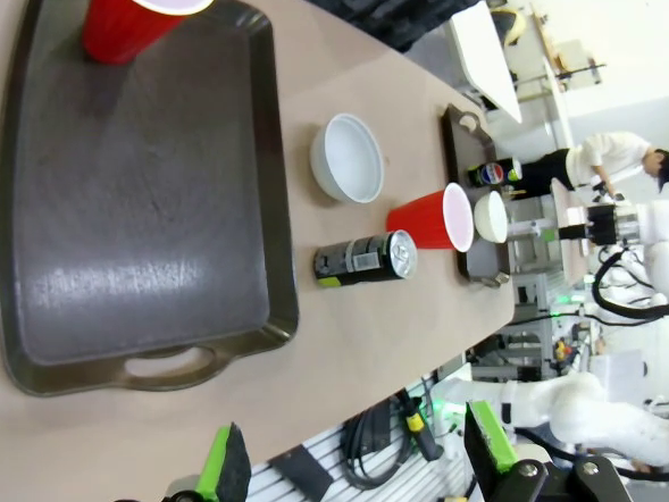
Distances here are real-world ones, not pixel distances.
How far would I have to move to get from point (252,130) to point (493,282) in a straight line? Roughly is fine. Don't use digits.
seventy-one centimetres
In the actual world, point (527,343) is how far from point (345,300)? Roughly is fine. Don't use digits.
two hundred eighty-two centimetres
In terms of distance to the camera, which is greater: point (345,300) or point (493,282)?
point (493,282)
